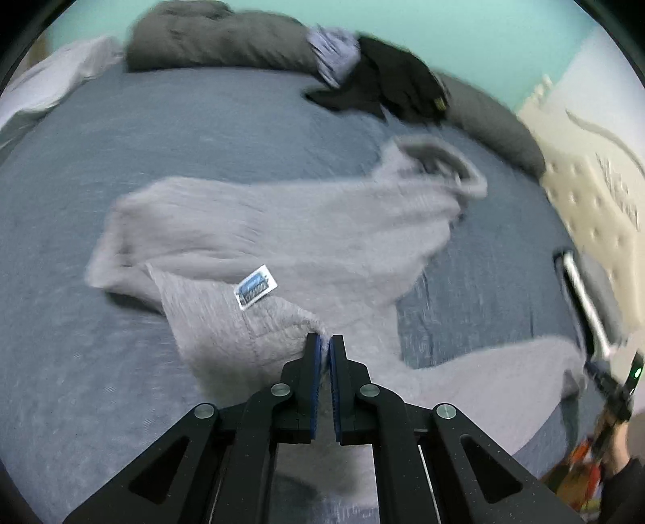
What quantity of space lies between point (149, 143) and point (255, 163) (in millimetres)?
200

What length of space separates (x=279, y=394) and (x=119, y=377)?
0.202m

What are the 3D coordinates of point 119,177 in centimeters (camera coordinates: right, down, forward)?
(-29.3, -13.9, 25.1)

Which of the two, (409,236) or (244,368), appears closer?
(244,368)

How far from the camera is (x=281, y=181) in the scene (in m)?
0.330

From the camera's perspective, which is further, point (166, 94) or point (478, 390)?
point (166, 94)

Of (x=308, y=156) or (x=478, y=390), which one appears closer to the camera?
(x=478, y=390)

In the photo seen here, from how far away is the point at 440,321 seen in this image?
30.7cm

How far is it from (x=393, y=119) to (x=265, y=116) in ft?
1.287

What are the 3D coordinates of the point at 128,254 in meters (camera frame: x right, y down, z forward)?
(-0.185, -0.018, 0.185)

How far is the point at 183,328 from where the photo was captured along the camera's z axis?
130 millimetres

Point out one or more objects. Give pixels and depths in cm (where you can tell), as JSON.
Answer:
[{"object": "care label", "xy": [255, 286]}, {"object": "grey knitted sweater", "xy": [290, 225], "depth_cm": 26.4}]

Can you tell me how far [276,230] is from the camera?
0.252 metres

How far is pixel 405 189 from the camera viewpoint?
0.332m

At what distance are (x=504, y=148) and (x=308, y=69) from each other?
32.12 inches

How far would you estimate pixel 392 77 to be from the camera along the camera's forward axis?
0.547 m

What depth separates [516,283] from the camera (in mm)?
413

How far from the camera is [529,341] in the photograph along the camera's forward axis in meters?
0.350
